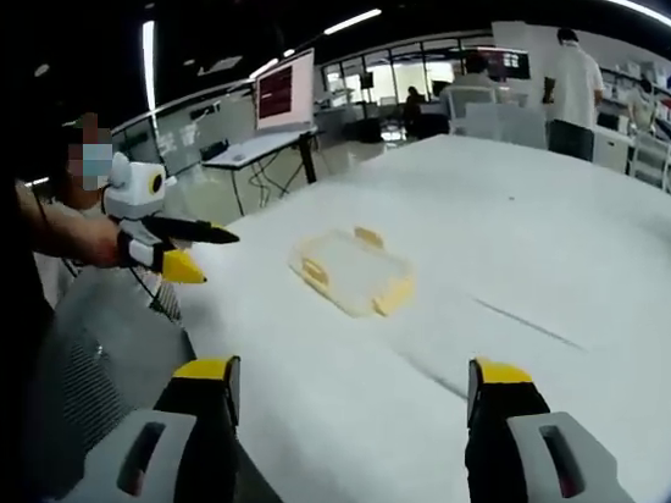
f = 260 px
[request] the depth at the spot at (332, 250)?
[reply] Approx. 15.9 in
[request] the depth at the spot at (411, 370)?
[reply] Approx. 8.3 in
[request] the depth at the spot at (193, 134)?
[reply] Approx. 177.2 in
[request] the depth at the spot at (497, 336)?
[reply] Approx. 8.4 in
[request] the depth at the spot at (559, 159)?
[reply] Approx. 24.0 in
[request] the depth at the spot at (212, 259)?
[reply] Approx. 18.4 in
